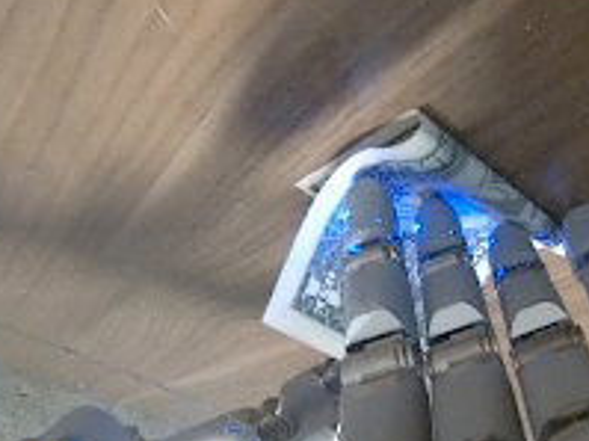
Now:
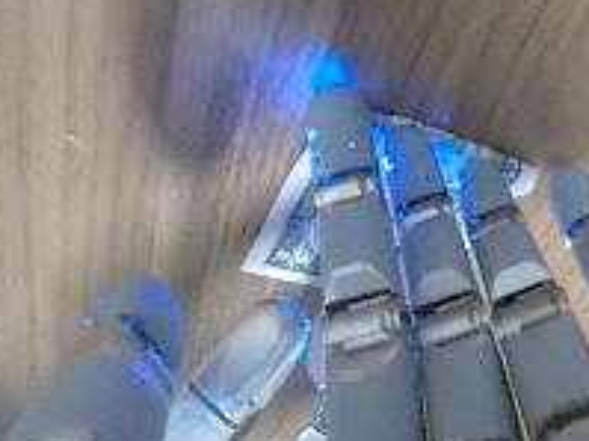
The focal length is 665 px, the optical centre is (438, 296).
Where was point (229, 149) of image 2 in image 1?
[307, 90]
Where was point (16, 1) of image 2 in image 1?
out of view
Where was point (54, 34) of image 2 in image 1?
out of view
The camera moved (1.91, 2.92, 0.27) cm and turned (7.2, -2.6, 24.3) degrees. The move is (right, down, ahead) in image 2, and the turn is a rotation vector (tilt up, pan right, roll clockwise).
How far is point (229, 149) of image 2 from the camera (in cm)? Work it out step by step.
Match in image 1: (307, 90)
Lens distortion: small, but non-square pixels can throw off triangulation
Depth ≈ 20.0 cm
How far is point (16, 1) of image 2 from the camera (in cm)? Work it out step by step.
Match in image 1: out of view, so can't triangulate
Depth ≈ 15.3 cm
